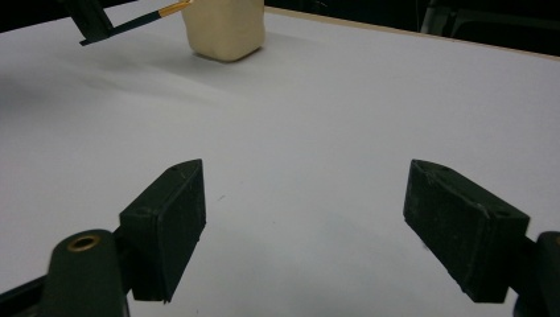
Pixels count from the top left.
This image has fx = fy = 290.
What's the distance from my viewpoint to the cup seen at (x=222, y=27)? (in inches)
Roughly 12.8 inches.
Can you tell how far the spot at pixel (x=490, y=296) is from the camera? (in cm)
It's 7.0 centimeters away.
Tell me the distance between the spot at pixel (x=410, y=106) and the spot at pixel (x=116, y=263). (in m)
0.285 meters
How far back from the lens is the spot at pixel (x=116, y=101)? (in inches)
Somewhere near 11.7 inches.
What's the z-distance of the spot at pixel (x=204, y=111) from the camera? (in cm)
Roughly 27.9 centimeters from the viewpoint.
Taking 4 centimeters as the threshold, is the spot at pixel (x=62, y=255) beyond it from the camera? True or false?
true
